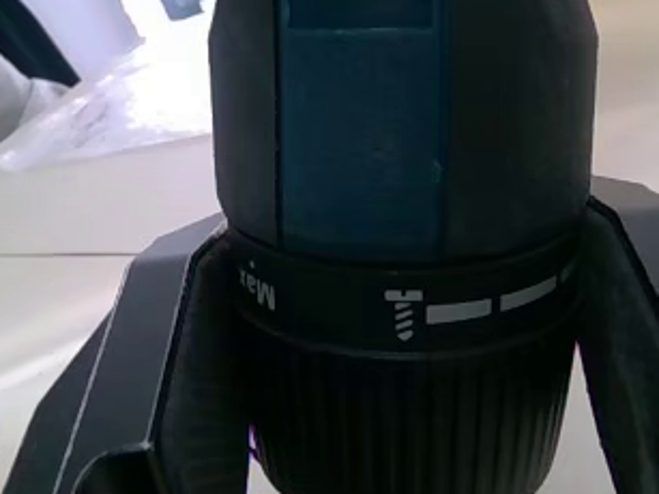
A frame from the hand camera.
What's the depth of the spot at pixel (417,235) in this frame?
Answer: Around 2.9 inches.
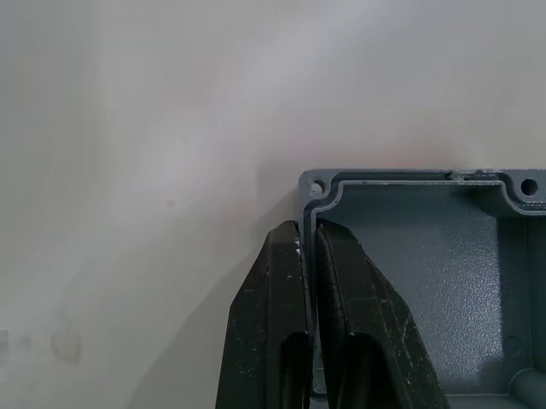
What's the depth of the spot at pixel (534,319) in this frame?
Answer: Around 3.8 inches.
